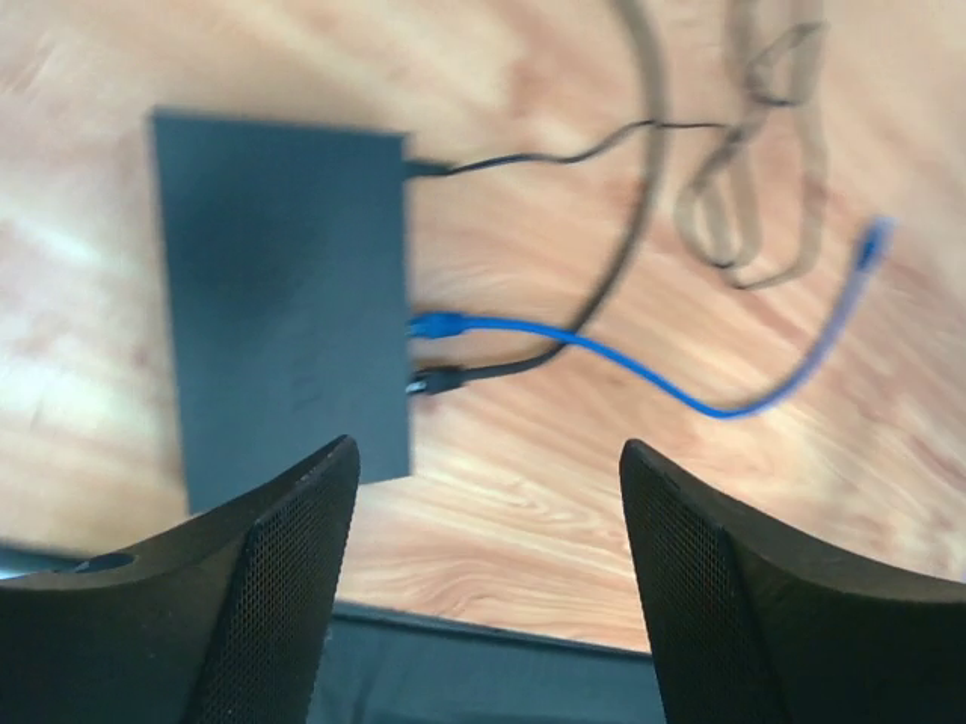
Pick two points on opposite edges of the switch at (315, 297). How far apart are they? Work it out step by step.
Actual size ≈ 9.4 cm
Opposite edges: (171, 312), (405, 289)
Apparent size = sqrt((405 - 171)^2 + (312 - 289)^2) = 235 px
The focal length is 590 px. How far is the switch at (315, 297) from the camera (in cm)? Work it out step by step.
Depth = focal length * actual size / apparent size = 590 * 9.4 / 235 = 23.6 cm
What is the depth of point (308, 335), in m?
0.249
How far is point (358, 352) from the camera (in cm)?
26.1
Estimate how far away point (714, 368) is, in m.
0.411
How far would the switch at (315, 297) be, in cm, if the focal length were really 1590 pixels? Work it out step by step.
Depth = focal length * actual size / apparent size = 1590 * 9.4 / 235 = 63.6 cm
